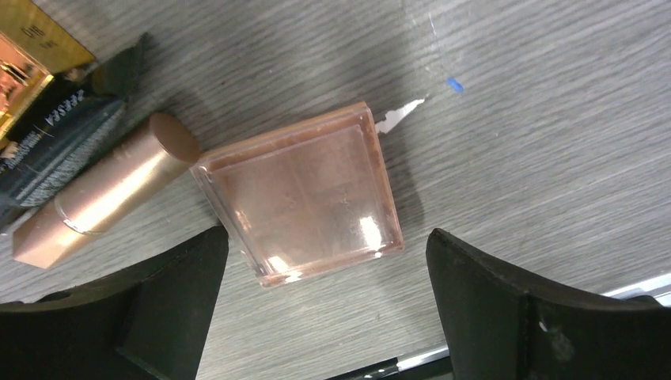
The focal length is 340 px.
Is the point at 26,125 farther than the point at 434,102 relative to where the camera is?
No

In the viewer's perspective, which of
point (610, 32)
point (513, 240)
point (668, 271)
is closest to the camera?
point (610, 32)

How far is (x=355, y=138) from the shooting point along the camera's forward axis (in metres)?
0.12

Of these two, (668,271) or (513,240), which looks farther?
(668,271)

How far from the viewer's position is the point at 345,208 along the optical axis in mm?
137

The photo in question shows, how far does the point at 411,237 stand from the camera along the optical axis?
0.532 ft

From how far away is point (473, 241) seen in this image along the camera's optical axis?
167 millimetres

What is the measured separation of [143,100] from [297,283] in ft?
0.35

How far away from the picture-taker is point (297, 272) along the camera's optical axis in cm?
15.4

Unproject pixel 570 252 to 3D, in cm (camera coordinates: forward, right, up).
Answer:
(17.6, 12.5, -3.0)

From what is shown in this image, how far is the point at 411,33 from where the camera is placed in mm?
113

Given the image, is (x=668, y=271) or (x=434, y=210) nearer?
(x=434, y=210)

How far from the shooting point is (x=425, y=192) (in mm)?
149

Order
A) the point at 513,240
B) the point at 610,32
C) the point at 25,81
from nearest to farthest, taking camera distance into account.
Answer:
the point at 25,81
the point at 610,32
the point at 513,240

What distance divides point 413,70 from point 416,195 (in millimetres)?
54

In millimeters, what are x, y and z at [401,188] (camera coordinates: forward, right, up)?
(147, 30, 2)

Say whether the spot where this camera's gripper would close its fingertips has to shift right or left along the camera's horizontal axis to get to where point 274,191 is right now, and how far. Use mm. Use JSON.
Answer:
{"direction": "left", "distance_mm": 19}

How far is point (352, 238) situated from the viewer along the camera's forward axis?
5.73 inches

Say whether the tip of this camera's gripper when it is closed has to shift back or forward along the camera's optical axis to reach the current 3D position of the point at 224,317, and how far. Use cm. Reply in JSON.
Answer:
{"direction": "forward", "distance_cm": 3.2}

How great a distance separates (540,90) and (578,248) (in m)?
0.10

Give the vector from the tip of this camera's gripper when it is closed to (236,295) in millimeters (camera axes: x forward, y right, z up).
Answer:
(25, -45, -34)

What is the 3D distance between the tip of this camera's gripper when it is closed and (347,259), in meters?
0.01

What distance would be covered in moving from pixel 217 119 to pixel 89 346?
8.1cm

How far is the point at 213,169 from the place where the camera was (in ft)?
0.41

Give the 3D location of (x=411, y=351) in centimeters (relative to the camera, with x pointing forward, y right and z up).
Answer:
(21.4, 5.0, -9.8)

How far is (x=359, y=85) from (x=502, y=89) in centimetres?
5.4

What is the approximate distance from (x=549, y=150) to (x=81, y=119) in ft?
0.56
